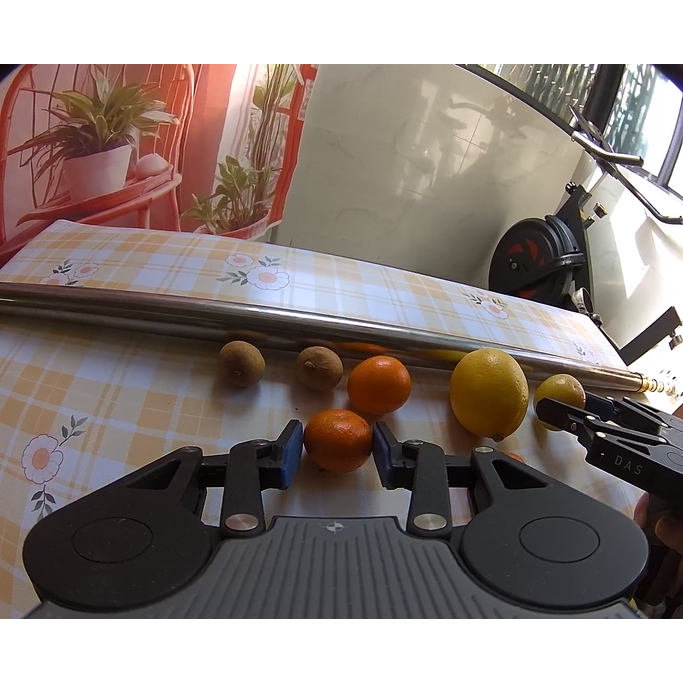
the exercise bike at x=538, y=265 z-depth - 100.0 centimeters
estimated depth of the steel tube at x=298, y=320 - 20.1 centimeters
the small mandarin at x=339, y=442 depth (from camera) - 13.7 centimeters
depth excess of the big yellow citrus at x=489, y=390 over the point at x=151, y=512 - 12.1 centimeters
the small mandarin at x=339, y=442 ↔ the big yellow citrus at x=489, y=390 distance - 10.2 centimeters
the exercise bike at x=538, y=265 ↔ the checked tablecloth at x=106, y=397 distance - 128.6 centimeters
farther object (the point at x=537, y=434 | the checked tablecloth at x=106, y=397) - the point at x=537, y=434
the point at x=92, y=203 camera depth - 38.3 centimeters
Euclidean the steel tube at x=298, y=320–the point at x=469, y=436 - 13.9 centimeters
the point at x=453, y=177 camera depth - 113.0 centimeters
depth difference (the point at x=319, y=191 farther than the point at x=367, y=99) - 24.1 centimeters
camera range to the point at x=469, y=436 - 20.2 centimeters
